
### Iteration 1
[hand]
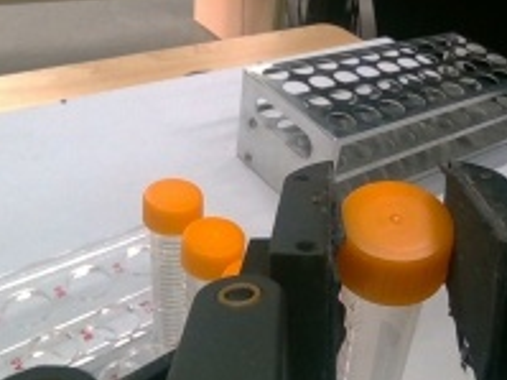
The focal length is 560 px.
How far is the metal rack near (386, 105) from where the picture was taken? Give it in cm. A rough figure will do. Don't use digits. thirty-eight centimetres
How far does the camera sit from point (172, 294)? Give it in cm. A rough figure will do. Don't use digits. twenty-two centimetres
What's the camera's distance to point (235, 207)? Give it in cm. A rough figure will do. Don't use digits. thirty-nine centimetres

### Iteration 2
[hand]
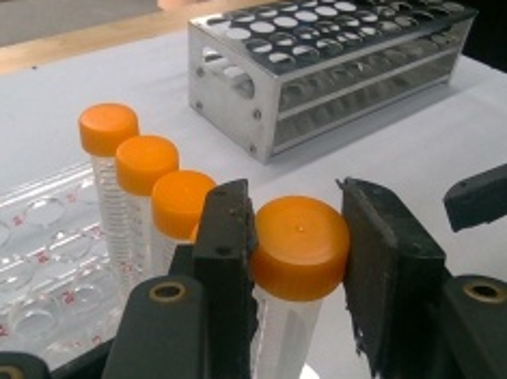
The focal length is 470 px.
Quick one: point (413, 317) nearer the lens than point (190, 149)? yes
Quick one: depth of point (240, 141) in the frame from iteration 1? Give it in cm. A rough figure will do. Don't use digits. forty-three centimetres

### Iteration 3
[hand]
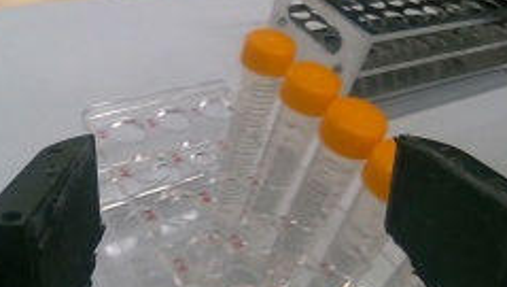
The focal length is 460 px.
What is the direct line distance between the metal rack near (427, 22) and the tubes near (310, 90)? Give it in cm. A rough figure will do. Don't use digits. twenty-three centimetres
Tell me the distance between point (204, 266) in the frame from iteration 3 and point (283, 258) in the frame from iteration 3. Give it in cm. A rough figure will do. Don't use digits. three centimetres
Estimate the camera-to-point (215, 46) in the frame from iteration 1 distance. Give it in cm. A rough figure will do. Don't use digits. sixty-five centimetres
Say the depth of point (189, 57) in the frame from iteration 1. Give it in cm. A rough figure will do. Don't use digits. sixty-three centimetres
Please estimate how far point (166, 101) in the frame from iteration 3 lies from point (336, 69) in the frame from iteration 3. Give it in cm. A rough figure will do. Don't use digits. seventeen centimetres
